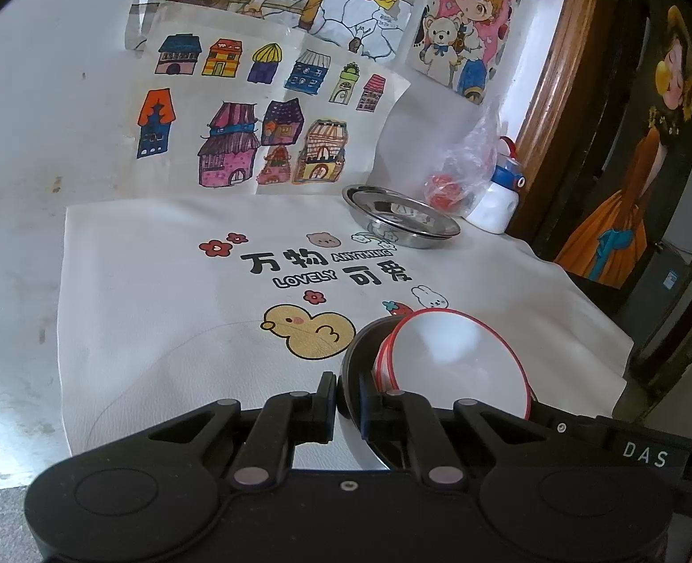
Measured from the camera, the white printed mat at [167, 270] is 249 millimeters away.
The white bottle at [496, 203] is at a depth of 584 millimeters.
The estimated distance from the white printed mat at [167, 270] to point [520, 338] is 360 millimeters.
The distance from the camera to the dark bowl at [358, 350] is 161 millimeters.
